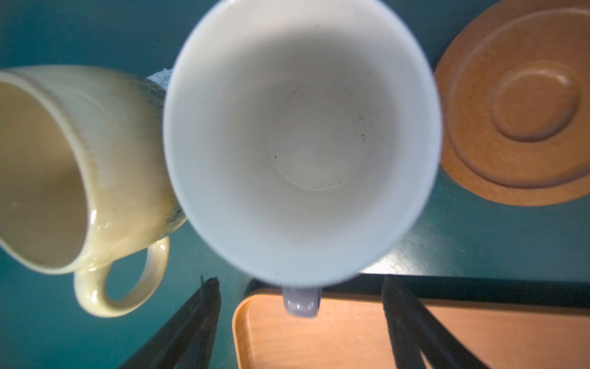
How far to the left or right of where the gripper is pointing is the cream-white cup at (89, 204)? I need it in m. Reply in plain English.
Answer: Roughly 0.080 m to the left.
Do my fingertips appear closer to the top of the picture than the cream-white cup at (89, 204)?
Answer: No.
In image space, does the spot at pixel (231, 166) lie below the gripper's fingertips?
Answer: No.
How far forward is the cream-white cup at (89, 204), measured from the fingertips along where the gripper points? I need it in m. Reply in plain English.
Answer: 0.006 m in the pointing direction.
